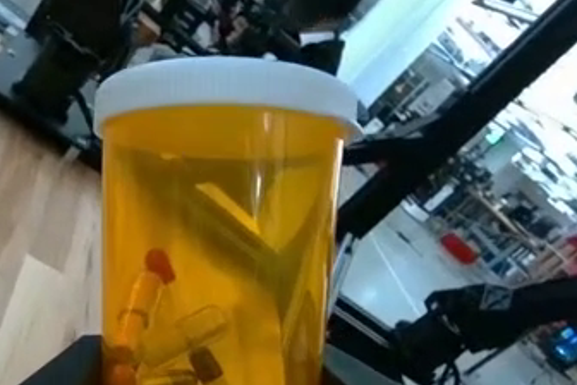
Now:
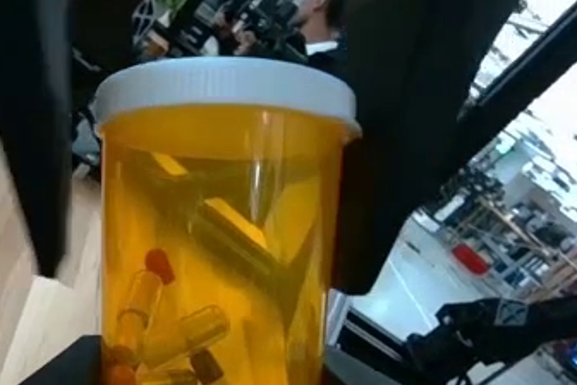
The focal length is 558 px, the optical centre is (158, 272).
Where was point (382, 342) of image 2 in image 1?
[370, 329]
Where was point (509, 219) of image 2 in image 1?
[497, 209]
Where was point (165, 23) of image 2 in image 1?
[157, 7]
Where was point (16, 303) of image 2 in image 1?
[5, 286]
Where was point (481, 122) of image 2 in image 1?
[471, 112]
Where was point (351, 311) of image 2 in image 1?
[340, 298]
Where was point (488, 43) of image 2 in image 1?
moved
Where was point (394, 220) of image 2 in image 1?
moved
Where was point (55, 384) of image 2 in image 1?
on the gripper
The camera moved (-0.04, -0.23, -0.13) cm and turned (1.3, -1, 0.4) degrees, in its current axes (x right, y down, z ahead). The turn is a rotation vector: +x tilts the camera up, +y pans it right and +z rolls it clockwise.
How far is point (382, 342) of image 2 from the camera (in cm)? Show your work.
In image 1: (370, 329)
Lens distortion: small
With the camera's turn undone = (370, 329) rotated by (-1.3, 1, -0.4) degrees = (382, 341)
Shift in y = 341 − 342 = -1 px, too small to triangulate
Depth by eye ≈ 74.8 cm
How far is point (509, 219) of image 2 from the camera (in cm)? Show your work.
In image 1: (497, 209)
Lens distortion: small
With the camera's turn undone = (497, 209) rotated by (-1.3, 1, -0.4) degrees = (509, 219)
Shift in x = 509 − 509 = 0 px, too small to triangulate
Depth by eye ≈ 447.9 cm
